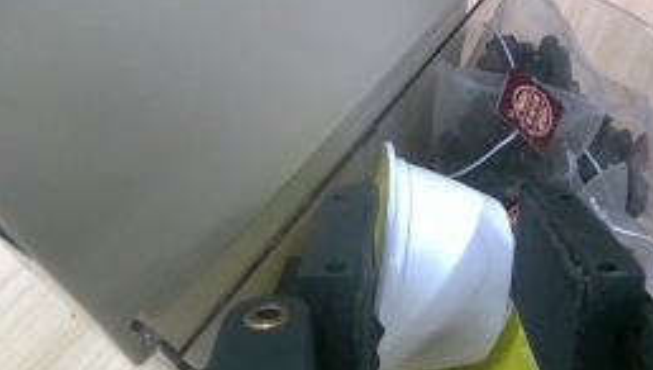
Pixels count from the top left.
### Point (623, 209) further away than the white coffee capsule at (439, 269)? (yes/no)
yes

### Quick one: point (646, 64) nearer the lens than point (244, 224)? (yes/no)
no

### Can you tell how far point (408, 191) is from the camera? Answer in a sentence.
The depth of point (408, 191) is 0.108 m.

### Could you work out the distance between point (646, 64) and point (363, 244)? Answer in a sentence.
From point (646, 64) to point (363, 244) it is 0.134 m.

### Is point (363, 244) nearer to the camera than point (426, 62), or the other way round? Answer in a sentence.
Point (426, 62) and point (363, 244) differ in depth, and the closer of them is point (363, 244).

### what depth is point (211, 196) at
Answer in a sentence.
Point (211, 196) appears at a camera distance of 0.100 m.

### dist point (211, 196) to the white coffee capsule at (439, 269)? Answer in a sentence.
The segment joining point (211, 196) and the white coffee capsule at (439, 269) has a length of 0.043 m.

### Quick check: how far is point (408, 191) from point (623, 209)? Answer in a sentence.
The distance separating point (408, 191) and point (623, 209) is roughly 0.077 m.

